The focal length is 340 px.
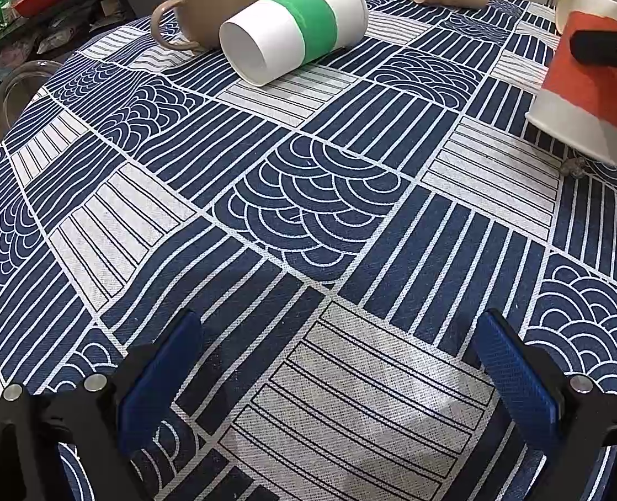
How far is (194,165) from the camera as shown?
0.179 m

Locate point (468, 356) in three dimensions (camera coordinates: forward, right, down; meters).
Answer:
(0.114, 0.059, 0.042)

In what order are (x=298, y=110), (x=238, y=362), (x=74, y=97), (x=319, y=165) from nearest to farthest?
(x=238, y=362)
(x=319, y=165)
(x=298, y=110)
(x=74, y=97)

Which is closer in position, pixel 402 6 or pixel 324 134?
pixel 324 134

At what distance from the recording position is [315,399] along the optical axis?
0.112 m

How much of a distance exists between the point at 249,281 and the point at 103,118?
7.84 inches

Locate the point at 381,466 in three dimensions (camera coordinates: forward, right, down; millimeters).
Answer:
(97, 23, 75)

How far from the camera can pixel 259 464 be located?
100 mm

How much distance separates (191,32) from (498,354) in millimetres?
308

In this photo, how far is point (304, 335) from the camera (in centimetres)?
12.6

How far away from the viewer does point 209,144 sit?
0.188 meters

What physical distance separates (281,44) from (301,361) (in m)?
0.181

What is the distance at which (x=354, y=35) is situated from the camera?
0.214 meters

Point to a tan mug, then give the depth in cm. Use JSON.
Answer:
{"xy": [222, 1], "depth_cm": 20.8}

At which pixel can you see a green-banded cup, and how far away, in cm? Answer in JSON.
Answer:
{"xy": [294, 23], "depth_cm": 18.1}

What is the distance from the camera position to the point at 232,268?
14.3 centimetres

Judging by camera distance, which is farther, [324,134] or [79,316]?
[324,134]

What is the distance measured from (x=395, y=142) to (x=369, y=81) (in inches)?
2.64

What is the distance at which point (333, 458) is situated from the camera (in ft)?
0.330
